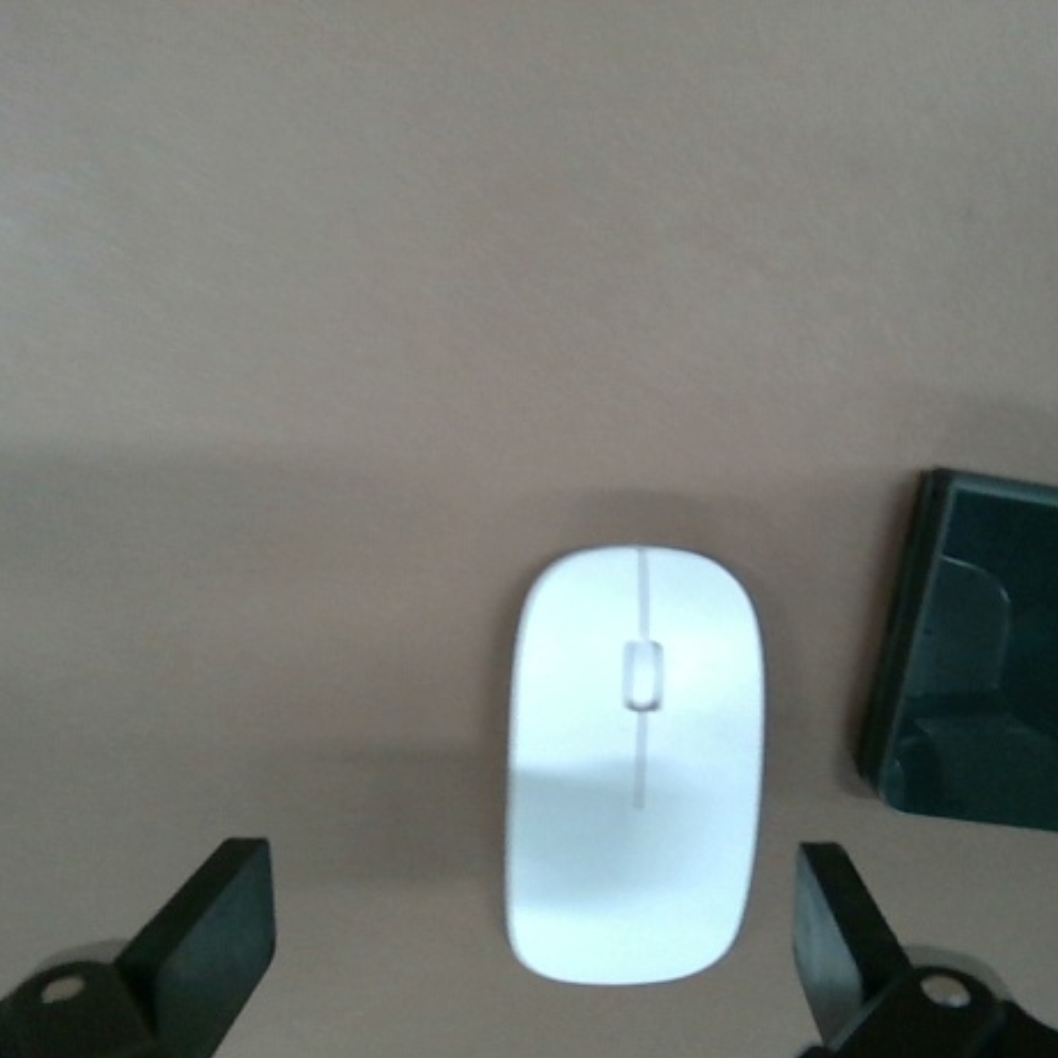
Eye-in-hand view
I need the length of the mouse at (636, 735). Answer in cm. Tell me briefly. The object referred to as the mouse at (636, 735) is roughly 10.8cm long.
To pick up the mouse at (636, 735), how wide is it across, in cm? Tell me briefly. The mouse at (636, 735) is approximately 5.7cm in width.
